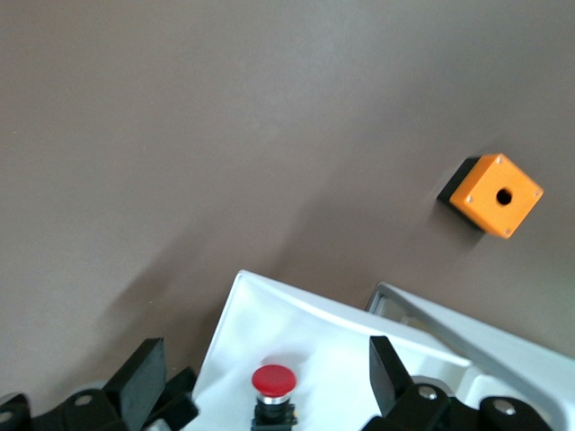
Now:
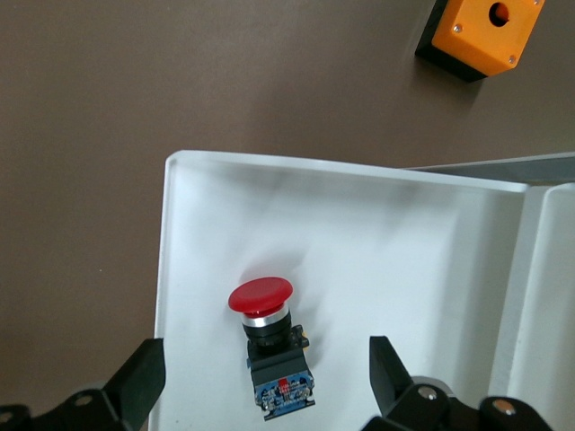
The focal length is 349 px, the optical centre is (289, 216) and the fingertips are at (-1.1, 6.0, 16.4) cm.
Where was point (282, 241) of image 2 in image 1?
[297, 343]
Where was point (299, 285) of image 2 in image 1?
[301, 376]
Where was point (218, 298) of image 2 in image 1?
[244, 370]
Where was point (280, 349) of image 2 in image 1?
[276, 421]
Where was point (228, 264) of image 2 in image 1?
[257, 349]
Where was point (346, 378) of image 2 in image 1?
out of view
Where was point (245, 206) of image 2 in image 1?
[282, 316]
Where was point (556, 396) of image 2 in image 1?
out of view
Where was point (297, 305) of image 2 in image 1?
[295, 389]
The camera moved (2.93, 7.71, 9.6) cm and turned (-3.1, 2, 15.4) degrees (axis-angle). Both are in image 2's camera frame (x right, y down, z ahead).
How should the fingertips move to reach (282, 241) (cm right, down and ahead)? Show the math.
In image 1: (297, 343)
Lens distortion: small
Without the rotation = (297, 343) rotated by (3.1, -2, -15.4) degrees = (315, 317)
Parallax in y = 317 − 241 = 76 px
Pixels from centre = 317 − 216 = 101 px
Depth = (focal length × move down − pixels from centre × move ahead) / parallax = (349 × 7.71 − 101 × 9.6) / 76 = (2690.79 − 969.6) / 76 = 1721.19 / 76 = 22.6 cm
Right of the camera = (x − centre x) × depth / focal length = (282 − 289) × 22.6 / 349 = -0.5 cm
Down from the camera = (y − centre y) × depth / focal length = (241 − 216) × 22.6 / 349 = 1.6 cm
From the fingertips = (right, down, depth) − fingertips = (-0.5, 1.6, 22.6) − (-1.1, 6.0, 16.4) = (0.6, -4.4, 6.2) cm
Between the fingers? no
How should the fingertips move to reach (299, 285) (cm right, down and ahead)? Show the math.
In image 1: (301, 376)
Lens distortion: small
Without the rotation = (301, 376) rotated by (3.1, -2, -15.4) degrees = (327, 346)
Parallax in y = 346 − 285 = 61 px
Pixels from centre = 346 − 216 = 130 px
Depth = (focal length × move down − pixels from centre × move ahead) / parallax = (349 × 7.71 − 130 × 9.6) / 61 = (2690.79 − 1248) / 61 = 1442.79 / 61 = 23.7 cm
Right of the camera = (x − centre x) × depth / focal length = (299 − 289) × 23.7 / 349 = 0.7 cm
Down from the camera = (y − centre y) × depth / focal length = (285 − 216) × 23.7 / 349 = 4.7 cm
From the fingertips = (right, down, depth) − fingertips = (0.7, 4.7, 23.7) − (-1.1, 6.0, 16.4) = (1.8, -1.3, 7.3) cm
Between the fingers? no
